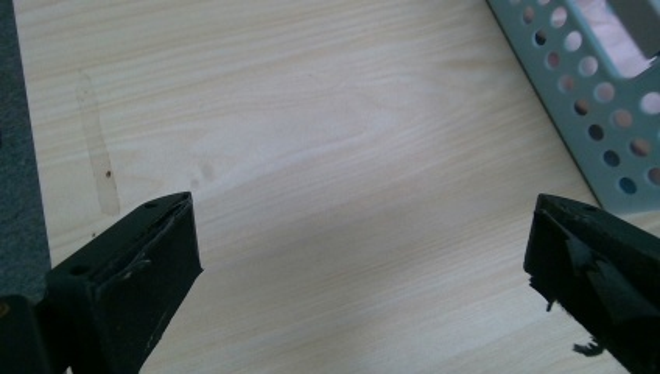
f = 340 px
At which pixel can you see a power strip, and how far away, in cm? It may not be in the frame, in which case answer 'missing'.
missing
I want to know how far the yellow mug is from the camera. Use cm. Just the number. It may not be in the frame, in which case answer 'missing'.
missing
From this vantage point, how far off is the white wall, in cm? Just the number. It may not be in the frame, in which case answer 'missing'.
missing
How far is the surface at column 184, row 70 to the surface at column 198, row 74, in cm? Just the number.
0.9
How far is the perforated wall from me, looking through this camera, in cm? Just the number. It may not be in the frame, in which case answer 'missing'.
17.2
